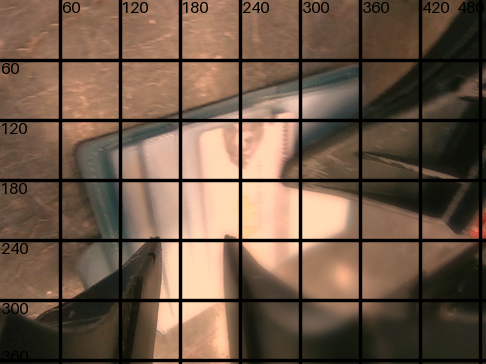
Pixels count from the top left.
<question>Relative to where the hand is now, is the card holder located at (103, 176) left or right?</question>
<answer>It's left for the card holder located at (103, 176).</answer>
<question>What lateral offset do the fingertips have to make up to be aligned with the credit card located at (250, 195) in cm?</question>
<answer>3.0cm right.</answer>
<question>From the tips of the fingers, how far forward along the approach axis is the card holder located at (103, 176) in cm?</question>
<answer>Approx. 1.8cm.</answer>
